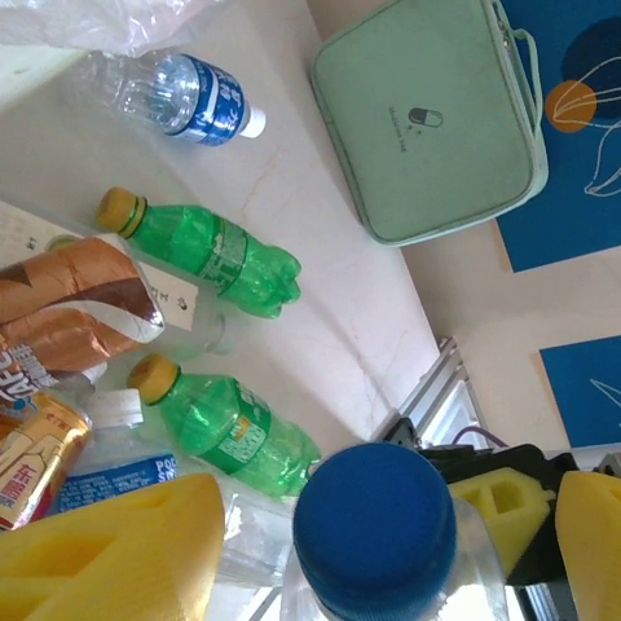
With image rows numbered from the top starting at zero, is the row number of the green Sprite bottle near (252, 274) smaller than that of the yellow cap near (154, 374)? Answer: yes
In a mirror-image copy of the picture, is the green Sprite bottle near (252, 274) farther right than the yellow cap near (154, 374)? Answer: no
Suppose the green Sprite bottle near (252, 274) is moved to where the yellow cap near (154, 374) now sits. Which way does it go in the image, right or left? Answer: left
